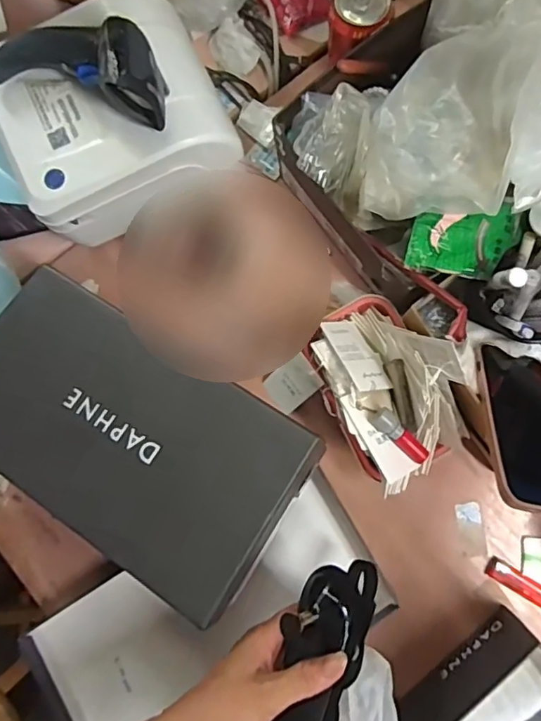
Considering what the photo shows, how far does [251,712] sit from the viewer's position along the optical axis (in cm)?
40.8

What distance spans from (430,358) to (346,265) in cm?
15.5

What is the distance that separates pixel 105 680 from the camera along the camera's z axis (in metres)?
0.562

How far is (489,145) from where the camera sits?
0.418 m

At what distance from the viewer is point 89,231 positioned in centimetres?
55.7

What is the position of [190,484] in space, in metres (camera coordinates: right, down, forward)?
(-0.059, 0.095, 0.463)

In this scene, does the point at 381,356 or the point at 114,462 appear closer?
the point at 114,462

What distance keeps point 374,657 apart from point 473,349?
0.263 m

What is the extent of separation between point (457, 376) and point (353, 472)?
16.1 centimetres

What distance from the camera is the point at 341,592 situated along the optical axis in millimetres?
438

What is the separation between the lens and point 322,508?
0.552 metres

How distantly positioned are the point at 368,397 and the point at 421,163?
20.2 centimetres

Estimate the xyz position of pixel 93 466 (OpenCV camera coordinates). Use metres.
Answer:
(-0.133, 0.079, 0.464)

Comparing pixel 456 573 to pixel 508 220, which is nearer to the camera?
pixel 508 220

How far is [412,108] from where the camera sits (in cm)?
44.2

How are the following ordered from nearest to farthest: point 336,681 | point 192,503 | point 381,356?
1. point 336,681
2. point 192,503
3. point 381,356

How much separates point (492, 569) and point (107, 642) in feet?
1.209

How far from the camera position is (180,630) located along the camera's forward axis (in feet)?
1.910

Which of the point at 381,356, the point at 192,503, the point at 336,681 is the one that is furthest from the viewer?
the point at 381,356

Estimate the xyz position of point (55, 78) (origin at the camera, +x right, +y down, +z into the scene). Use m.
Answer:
(-0.187, -0.252, 0.493)

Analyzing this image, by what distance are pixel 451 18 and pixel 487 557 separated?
1.715 ft

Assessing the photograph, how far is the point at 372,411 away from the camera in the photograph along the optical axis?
46.7 cm
